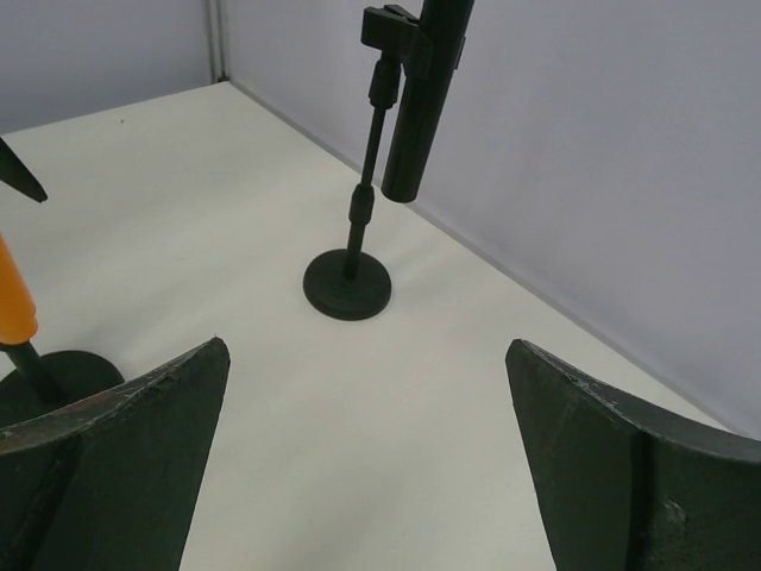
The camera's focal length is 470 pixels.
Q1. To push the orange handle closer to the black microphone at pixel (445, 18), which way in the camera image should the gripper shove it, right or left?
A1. Right

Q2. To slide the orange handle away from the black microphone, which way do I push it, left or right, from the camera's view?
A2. Left

